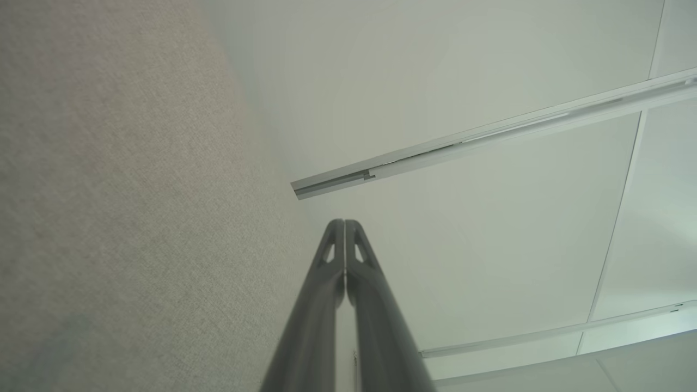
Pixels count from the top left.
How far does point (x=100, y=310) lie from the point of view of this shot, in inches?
About 5.3 in
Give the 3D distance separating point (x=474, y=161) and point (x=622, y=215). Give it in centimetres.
About 58.9 cm
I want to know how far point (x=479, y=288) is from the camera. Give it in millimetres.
About 1043 mm
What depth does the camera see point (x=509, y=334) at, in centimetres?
About 119.6 cm
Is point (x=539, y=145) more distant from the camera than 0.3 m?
Yes
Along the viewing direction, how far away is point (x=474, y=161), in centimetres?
About 77.8 cm
